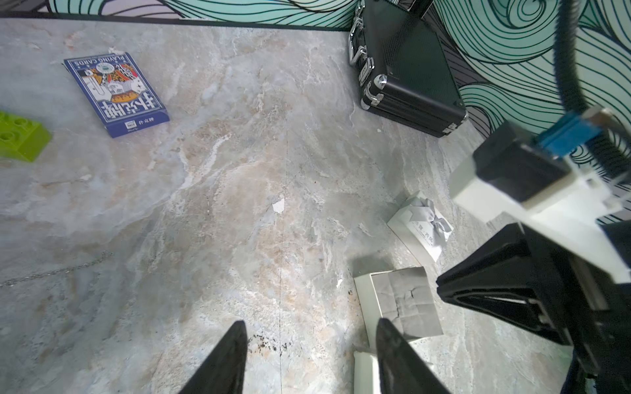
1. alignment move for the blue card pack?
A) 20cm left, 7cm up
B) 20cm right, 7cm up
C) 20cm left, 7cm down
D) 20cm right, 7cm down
A
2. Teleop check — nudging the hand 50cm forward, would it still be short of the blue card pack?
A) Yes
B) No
B
